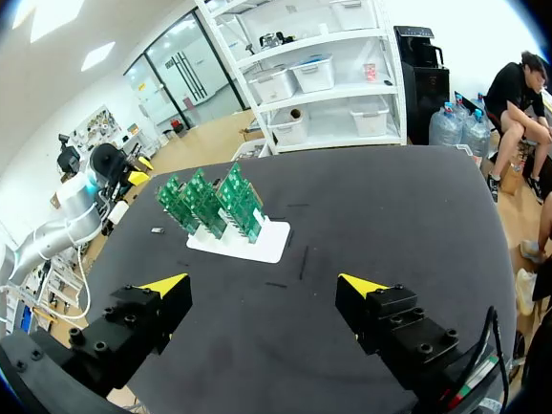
From the camera's viewpoint, the farther of the module at x=157, y=230 and the spot at x=259, y=258 is the module at x=157, y=230.
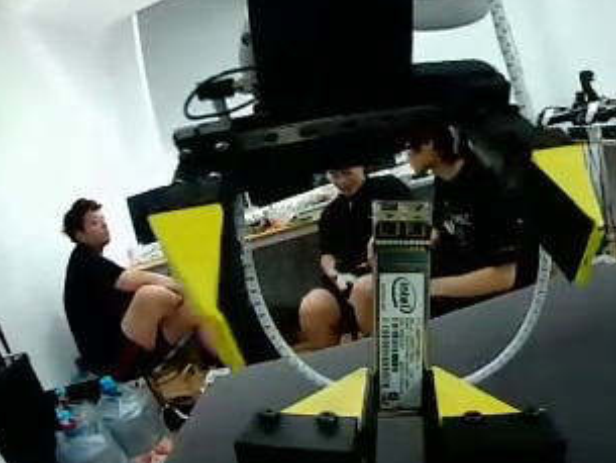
From the camera's viewpoint, the farther of the optical module at x=400, y=294 and the spot at x=592, y=322 is the spot at x=592, y=322.
